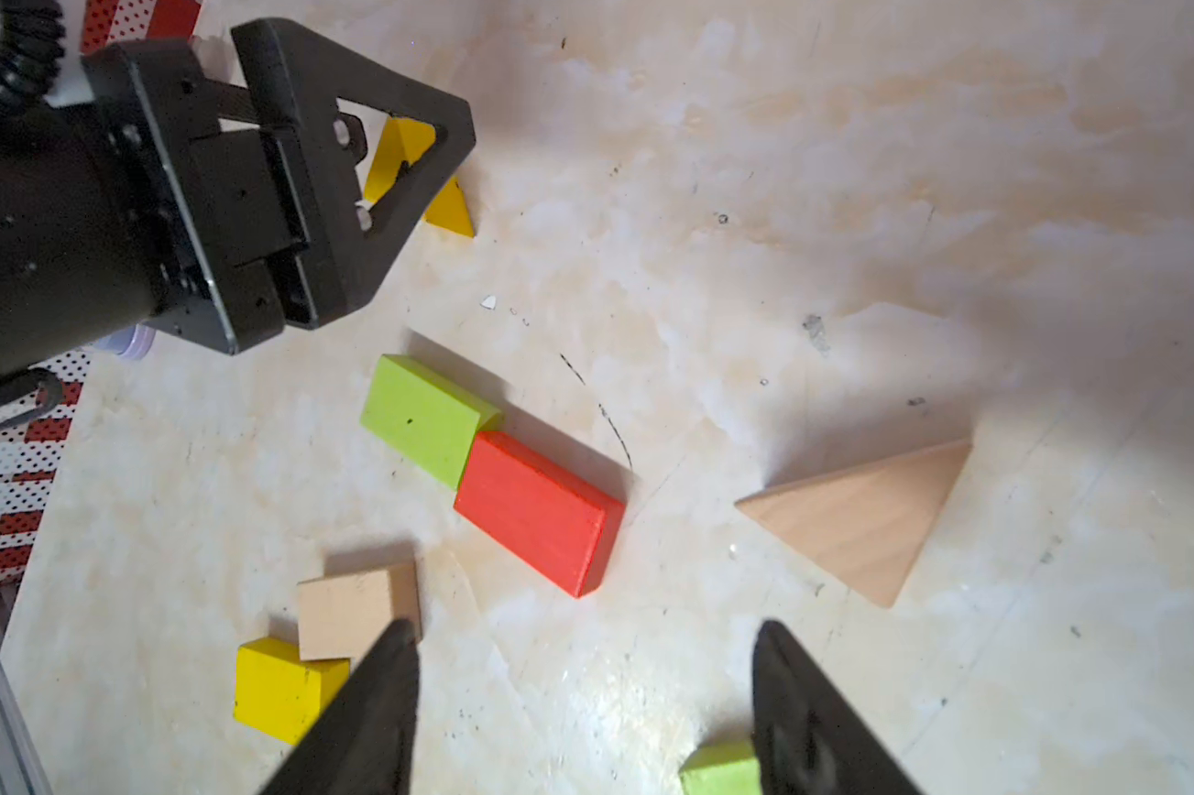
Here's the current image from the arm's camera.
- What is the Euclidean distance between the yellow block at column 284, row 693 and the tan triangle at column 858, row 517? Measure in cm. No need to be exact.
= 25
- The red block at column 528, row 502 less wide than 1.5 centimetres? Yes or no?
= No
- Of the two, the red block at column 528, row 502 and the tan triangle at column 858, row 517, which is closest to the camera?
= tan triangle
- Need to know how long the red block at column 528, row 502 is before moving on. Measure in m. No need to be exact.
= 0.06
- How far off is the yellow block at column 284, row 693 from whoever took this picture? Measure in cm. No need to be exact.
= 27
